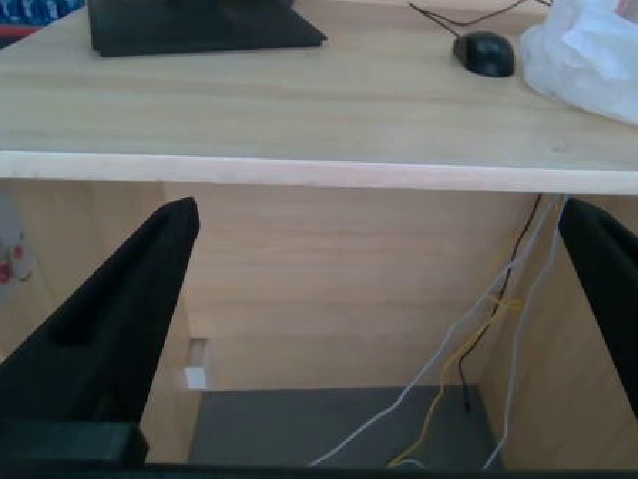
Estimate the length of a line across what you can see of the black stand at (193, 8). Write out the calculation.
Actual span ≈ 21.7 cm
Edge pixels: (90, 14), (288, 4)
Apparent span = √((288 − 90)² + (14 − 4)²) = 198 px
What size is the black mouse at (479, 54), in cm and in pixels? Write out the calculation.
Actual span ≈ 6.0 cm
Edge pixels: (455, 54), (514, 54)
Apparent span = 514 − 455 = 59 px
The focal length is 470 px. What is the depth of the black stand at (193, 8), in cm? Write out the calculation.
Depth = focal length × actual span ÷ apparent span = 470 × 21.7 ÷ 198 = 51.5 cm
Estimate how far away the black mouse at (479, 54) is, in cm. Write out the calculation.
Depth = focal length × actual span ÷ apparent span = 470 × 6.0 ÷ 59 = 47.8 cm
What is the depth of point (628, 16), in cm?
42.3
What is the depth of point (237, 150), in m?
0.30
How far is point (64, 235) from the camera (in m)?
0.54
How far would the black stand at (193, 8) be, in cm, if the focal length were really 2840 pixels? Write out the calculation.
Depth = focal length × actual span ÷ apparent span = 2840 × 21.7 ÷ 198 = 311.3 cm
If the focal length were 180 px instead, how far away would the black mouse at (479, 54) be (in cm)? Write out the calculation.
Depth = focal length × actual span ÷ apparent span = 180 × 6.0 ÷ 59 = 18.3 cm
